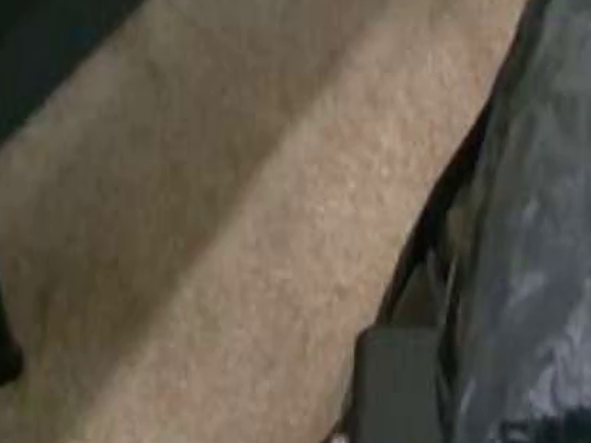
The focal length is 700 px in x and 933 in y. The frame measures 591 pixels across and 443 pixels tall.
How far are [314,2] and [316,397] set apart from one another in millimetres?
325

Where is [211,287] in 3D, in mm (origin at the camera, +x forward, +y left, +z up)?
(557, 63, -40)

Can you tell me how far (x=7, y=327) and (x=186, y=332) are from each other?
0.396 ft

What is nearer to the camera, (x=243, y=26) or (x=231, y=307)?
(x=231, y=307)

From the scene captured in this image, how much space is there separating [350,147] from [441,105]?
4.43 inches

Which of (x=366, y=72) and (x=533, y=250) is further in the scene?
(x=366, y=72)

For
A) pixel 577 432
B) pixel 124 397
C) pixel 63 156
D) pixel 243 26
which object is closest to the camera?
pixel 577 432

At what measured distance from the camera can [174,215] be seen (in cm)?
58.0

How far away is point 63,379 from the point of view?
0.505m

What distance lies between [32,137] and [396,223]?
0.985ft

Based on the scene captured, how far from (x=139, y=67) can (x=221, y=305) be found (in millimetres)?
187

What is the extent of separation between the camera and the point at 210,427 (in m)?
0.507

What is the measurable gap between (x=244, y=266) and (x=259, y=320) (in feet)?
0.126

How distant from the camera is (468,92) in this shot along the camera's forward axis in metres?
0.713

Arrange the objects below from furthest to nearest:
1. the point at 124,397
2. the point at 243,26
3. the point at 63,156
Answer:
the point at 243,26
the point at 63,156
the point at 124,397

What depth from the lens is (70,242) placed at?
21.74 inches

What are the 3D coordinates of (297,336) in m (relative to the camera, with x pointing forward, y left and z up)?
(0.553, -0.003, -0.068)

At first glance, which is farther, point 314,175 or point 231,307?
point 314,175

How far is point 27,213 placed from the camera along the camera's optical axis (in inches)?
21.92

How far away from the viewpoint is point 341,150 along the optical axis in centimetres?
64.4

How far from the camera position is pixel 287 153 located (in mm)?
630

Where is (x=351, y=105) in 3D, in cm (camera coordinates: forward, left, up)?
(67.1, -5.6, 8.2)

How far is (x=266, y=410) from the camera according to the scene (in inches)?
20.48
